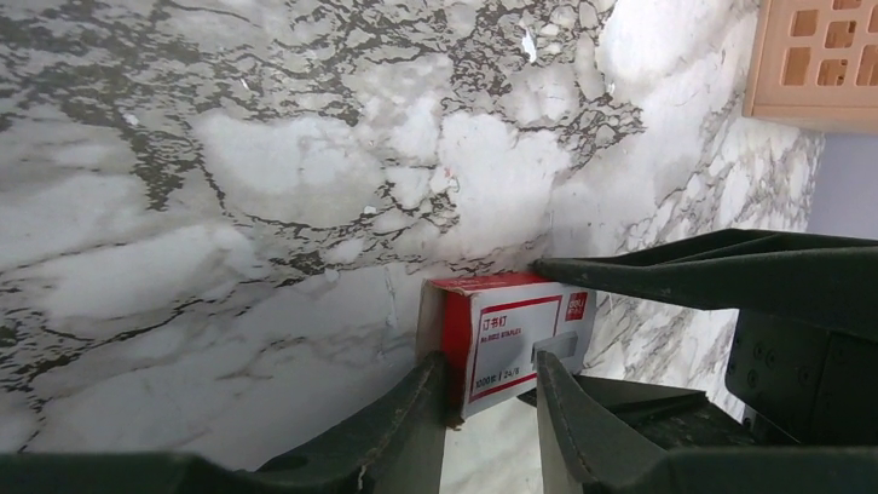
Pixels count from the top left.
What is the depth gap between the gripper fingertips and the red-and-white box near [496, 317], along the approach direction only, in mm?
10 millimetres more.
